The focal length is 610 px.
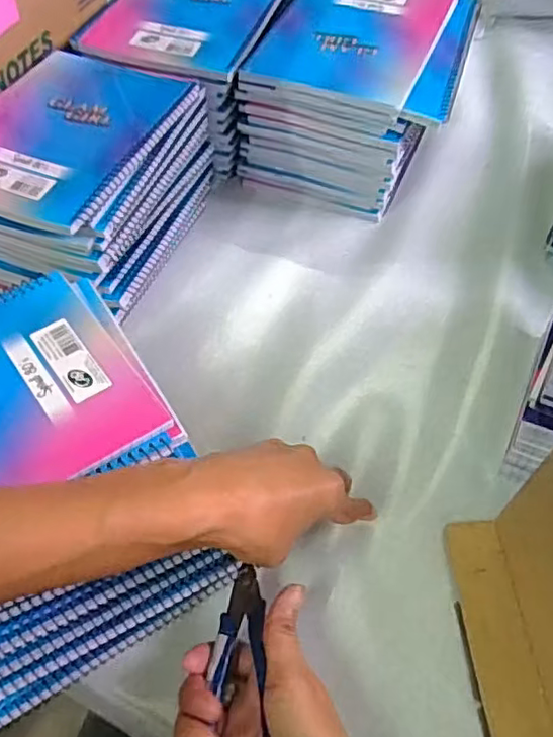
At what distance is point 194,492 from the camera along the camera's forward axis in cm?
28.7

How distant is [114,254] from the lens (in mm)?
476

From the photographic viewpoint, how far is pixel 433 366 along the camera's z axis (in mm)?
500

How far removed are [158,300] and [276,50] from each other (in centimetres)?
25.0

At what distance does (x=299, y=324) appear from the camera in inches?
21.67

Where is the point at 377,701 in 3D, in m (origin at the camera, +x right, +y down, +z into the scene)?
(0.061, 0.199, 0.357)

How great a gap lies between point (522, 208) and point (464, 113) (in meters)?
0.166

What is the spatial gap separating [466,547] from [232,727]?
19.1 centimetres

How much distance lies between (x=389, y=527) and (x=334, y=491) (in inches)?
3.99

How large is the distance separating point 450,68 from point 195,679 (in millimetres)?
543

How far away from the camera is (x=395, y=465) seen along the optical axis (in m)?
0.449

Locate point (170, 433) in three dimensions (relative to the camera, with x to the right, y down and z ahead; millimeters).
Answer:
(-60, 37, 345)

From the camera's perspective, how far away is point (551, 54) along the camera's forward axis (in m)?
0.795

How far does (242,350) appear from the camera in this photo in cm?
53.2

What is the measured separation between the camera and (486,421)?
482mm

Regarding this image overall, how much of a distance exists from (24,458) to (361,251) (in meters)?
0.387

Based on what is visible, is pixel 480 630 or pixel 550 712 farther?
pixel 480 630

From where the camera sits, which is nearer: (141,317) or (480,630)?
(480,630)

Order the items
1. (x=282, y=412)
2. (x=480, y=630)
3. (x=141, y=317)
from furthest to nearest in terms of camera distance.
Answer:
(x=141, y=317) > (x=282, y=412) > (x=480, y=630)

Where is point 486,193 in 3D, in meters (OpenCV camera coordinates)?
(0.213, -0.176, 0.642)

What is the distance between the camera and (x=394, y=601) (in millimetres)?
395

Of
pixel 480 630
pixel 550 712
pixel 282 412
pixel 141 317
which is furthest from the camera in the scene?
pixel 141 317

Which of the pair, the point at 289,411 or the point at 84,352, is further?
the point at 289,411
